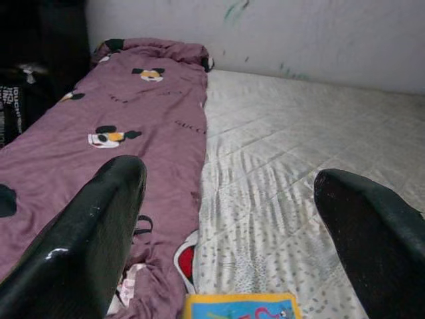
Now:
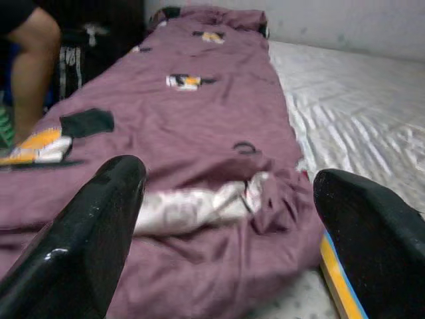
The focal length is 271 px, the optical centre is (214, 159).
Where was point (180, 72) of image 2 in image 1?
[106, 124]
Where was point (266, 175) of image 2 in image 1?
[140, 268]
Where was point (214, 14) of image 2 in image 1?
[157, 47]
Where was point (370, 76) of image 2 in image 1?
[301, 110]
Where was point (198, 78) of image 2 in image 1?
[121, 132]
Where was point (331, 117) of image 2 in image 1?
[247, 166]
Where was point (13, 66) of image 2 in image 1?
out of view
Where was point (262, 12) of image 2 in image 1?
[202, 46]
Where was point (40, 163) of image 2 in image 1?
out of view
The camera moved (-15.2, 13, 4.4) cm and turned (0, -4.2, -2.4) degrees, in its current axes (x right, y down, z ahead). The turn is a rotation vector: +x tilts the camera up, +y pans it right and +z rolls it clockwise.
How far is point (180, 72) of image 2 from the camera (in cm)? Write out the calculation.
Match in image 1: (106, 124)
Lens distortion: small
With the camera's turn undone = (106, 124) rotated by (0, 4.2, 2.4) degrees = (130, 121)
Disparity in x = 130 − 180 = -50 px
Pixels from centre = 130 − 214 = -84 px
Depth = (focal length × move right − pixels from centre × move ahead) ÷ disparity = (271 × (-15.2) − (-84) × 4.4) ÷ (-50) = (-4119.2 − (-369.6)) ÷ (-50) = -3749.6 ÷ (-50) = 75.0 cm
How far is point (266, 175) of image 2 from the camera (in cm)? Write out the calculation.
Match in image 1: (140, 268)
Lens distortion: small
With the camera's turn undone = (140, 268) rotated by (0, 4.2, 2.4) degrees = (157, 263)
Disparity in x = 157 − 266 = -109 px
Pixels from centre = 157 − 214 = -57 px
Depth = (focal length × move right − pixels from centre × move ahead) ÷ disparity = (271 × (-15.2) − (-57) × 4.4) ÷ (-109) = (-4119.2 − (-250.8)) ÷ (-109) = -3868.4 ÷ (-109) = 35.5 cm
